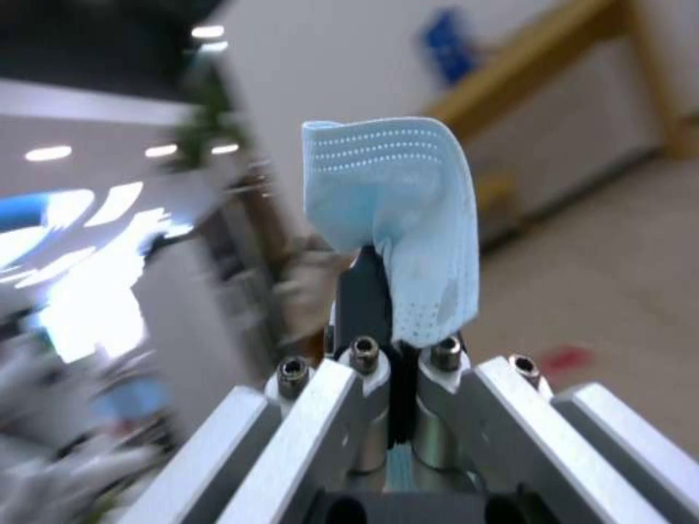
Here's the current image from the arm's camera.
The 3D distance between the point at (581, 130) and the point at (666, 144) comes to 0.500 m.
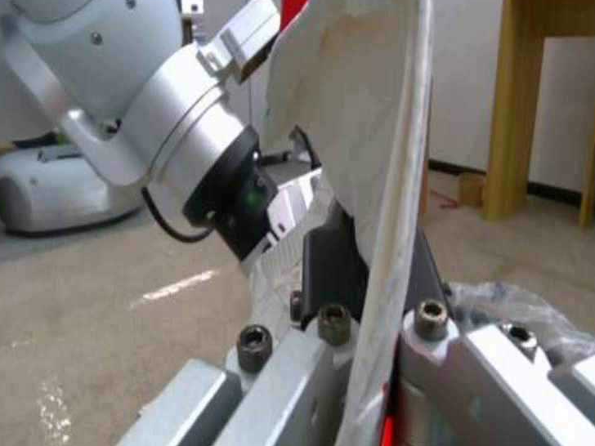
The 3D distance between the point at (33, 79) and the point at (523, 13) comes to 1.732 m.
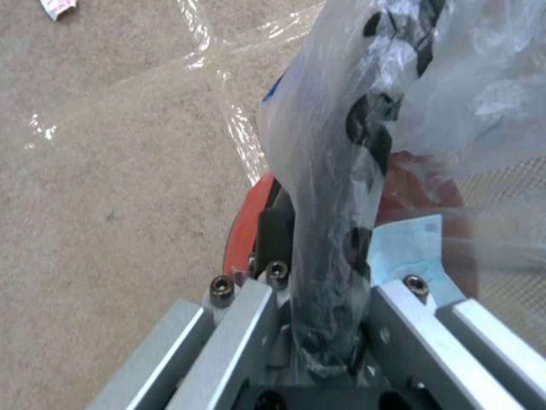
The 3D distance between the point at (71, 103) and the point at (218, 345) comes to 0.474 m.
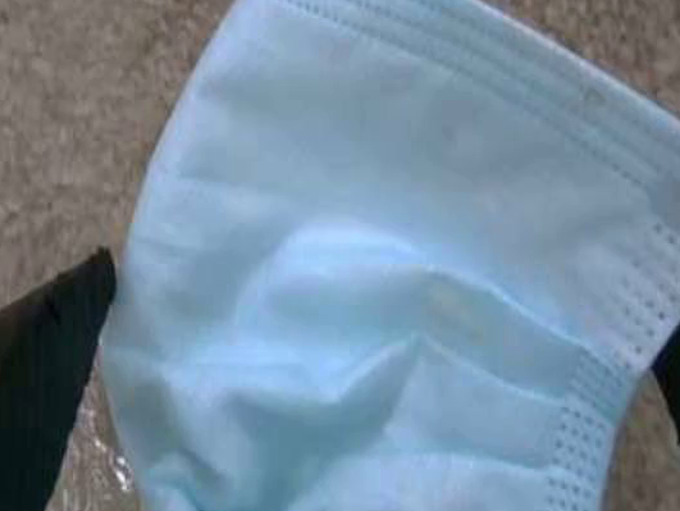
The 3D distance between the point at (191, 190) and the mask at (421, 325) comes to 0.047 m.
